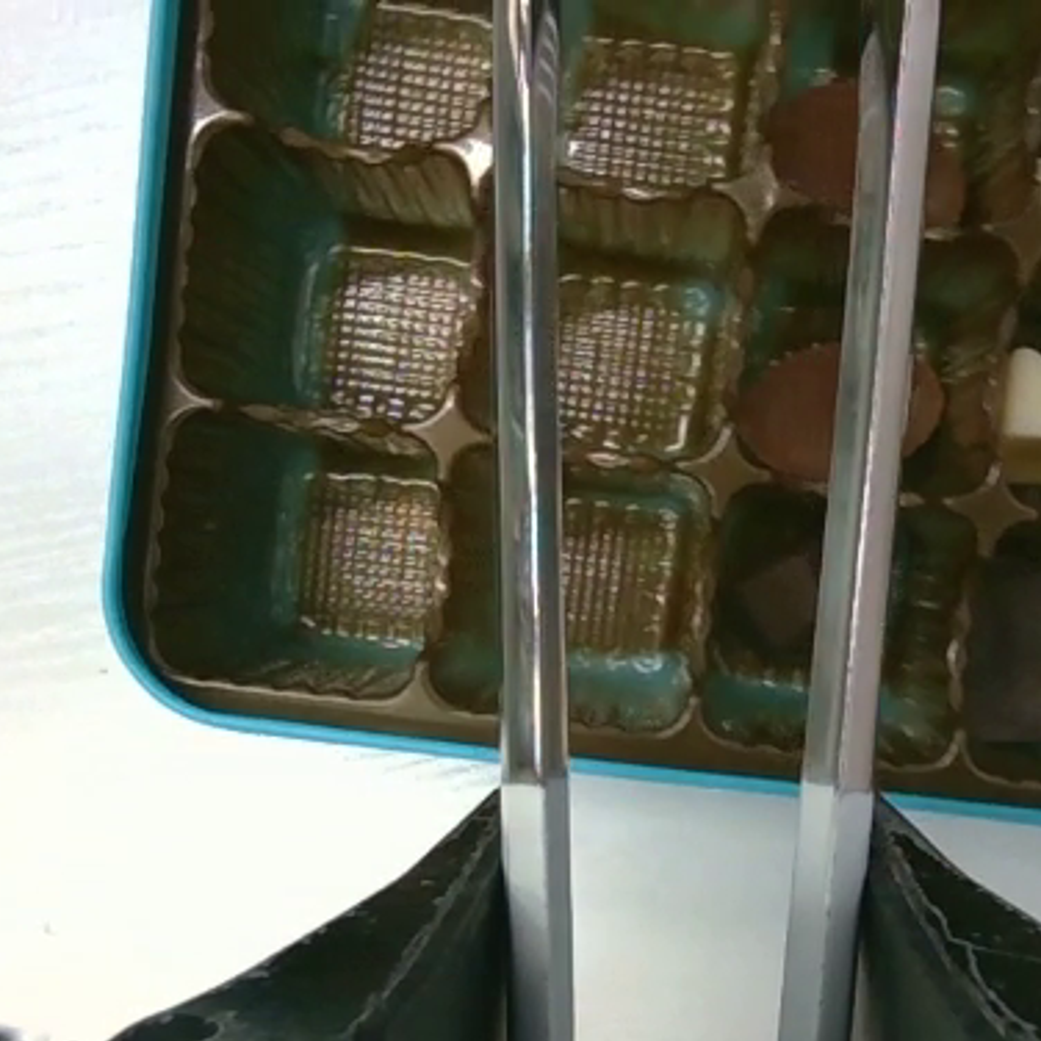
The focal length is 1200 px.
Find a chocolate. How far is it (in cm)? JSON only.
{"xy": [1034, 643], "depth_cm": 20.3}
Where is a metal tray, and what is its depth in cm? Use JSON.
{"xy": [300, 532], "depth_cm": 22.8}
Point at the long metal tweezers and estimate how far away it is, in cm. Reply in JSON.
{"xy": [535, 823], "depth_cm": 12.6}
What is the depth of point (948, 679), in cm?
19.6
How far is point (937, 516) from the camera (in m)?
0.19
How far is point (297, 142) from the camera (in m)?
0.18
